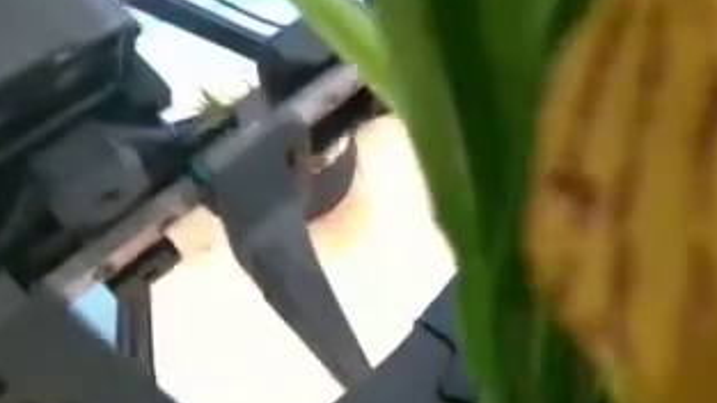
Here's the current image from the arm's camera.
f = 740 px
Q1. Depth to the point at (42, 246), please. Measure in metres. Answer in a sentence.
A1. The estimated depth of the point at (42, 246) from the camera is 0.203 m.

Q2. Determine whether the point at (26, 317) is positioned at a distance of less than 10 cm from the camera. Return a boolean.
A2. False

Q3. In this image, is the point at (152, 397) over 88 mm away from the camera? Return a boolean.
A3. True

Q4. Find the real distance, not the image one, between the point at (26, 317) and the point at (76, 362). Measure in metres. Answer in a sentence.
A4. The point at (76, 362) lies at a distance from the point at (26, 317) of about 0.016 m.

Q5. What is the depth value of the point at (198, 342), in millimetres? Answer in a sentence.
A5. In this image, the depth of the point at (198, 342) is roughly 575 mm.

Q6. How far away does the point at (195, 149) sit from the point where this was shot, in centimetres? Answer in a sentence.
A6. The point at (195, 149) appears at a camera distance of 21.4 cm.

